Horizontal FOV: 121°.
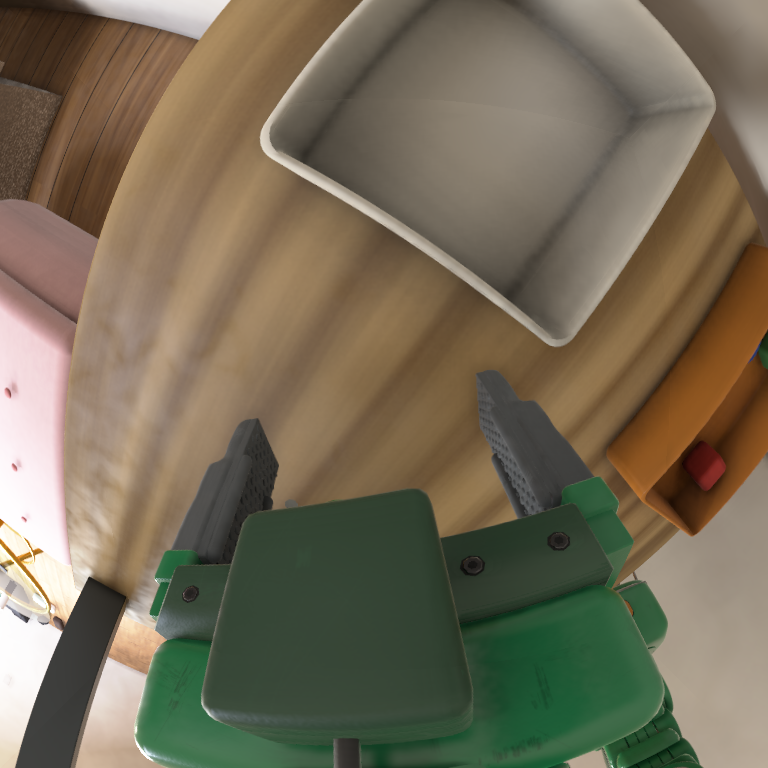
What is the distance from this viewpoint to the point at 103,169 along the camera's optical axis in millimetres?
723

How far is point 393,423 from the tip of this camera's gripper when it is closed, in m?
0.040

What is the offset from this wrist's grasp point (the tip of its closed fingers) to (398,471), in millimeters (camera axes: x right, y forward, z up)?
(14, 54, -35)

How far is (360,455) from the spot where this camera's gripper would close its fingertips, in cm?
5.3

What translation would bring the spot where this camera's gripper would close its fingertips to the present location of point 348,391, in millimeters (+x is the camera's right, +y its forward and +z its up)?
(-12, 28, 13)

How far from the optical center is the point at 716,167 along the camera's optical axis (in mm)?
131

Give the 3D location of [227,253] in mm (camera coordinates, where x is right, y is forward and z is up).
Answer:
(-72, 150, 60)

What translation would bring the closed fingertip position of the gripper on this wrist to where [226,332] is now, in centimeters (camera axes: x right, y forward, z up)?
(-7.2, 0.9, 4.2)

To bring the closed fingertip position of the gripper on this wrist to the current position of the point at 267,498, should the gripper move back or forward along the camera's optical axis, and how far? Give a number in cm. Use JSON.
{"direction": "back", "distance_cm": 2.0}

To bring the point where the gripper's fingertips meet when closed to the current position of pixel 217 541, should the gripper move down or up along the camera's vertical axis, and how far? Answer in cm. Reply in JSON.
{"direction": "down", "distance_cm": 2.9}

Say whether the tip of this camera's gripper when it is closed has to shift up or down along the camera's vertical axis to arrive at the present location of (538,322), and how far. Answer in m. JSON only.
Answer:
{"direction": "up", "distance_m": 0.041}

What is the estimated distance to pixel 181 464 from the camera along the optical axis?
201 millimetres

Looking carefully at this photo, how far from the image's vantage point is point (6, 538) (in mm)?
1490

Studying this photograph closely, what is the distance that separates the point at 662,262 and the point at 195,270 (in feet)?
0.830

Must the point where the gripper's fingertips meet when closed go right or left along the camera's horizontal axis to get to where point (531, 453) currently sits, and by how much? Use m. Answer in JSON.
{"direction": "right", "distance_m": 0.049}

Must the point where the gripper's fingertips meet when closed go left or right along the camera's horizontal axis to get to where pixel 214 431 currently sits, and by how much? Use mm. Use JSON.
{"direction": "left", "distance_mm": 91}

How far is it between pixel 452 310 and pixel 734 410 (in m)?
0.288

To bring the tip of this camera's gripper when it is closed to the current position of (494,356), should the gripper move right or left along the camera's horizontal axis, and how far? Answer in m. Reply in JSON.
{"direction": "right", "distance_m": 0.063}

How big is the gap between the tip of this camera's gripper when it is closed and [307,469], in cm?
7.2

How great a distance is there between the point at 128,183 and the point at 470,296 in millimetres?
179
